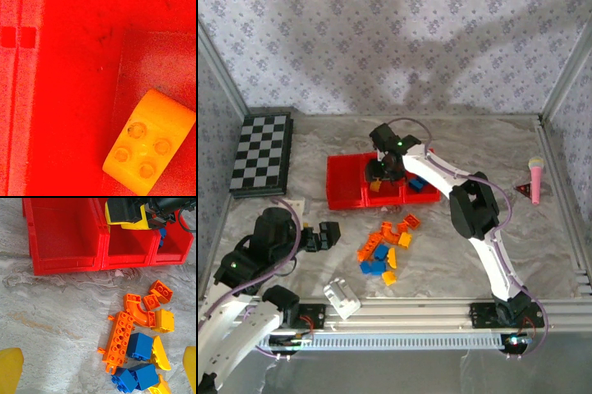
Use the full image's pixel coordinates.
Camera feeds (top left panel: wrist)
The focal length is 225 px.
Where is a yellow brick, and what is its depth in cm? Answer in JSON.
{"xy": [149, 141], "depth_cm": 12.2}
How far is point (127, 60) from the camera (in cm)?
14.1
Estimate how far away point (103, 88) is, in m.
0.130
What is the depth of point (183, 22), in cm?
11.5
